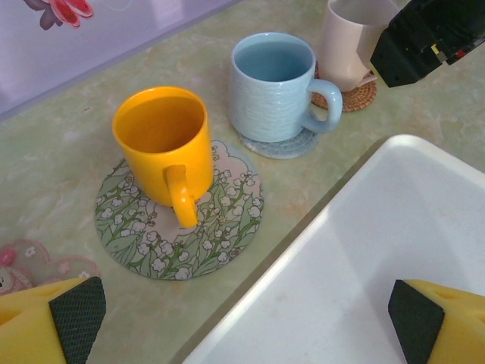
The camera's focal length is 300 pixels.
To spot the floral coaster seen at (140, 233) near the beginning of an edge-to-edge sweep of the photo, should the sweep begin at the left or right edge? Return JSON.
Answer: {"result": "left"}
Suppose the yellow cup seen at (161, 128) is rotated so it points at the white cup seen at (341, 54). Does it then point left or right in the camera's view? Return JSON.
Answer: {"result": "right"}
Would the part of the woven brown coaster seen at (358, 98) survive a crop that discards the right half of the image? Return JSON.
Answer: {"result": "no"}
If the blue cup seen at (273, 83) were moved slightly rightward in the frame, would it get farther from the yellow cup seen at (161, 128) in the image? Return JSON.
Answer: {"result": "yes"}
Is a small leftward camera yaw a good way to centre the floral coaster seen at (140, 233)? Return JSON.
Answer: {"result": "yes"}
